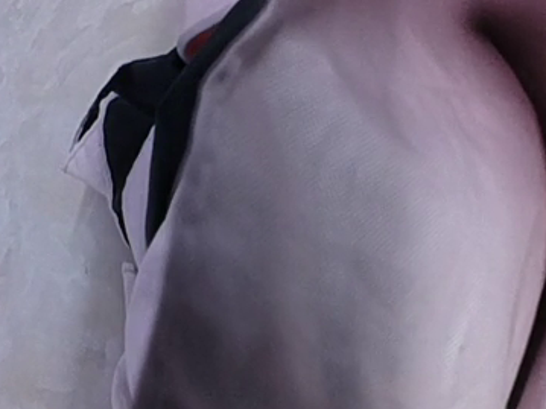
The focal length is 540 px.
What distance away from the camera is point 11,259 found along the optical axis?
0.531ft

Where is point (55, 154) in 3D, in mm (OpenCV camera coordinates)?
(-72, -16, 168)

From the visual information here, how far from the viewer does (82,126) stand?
164 mm

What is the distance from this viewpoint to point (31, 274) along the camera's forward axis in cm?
15.6

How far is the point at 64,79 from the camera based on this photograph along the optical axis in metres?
0.18

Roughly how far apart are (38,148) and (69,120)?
1.5cm

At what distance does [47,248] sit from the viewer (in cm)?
15.7

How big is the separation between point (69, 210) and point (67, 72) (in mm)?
54

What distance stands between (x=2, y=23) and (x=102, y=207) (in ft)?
0.40

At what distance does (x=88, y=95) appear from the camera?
0.17 m

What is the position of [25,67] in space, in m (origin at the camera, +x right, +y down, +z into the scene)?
(-0.097, -0.053, 0.191)

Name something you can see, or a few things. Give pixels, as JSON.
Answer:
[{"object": "umbrella", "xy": [388, 234]}]

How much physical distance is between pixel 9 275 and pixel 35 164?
0.04 metres

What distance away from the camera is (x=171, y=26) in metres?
0.17

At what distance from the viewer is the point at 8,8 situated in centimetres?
21.2
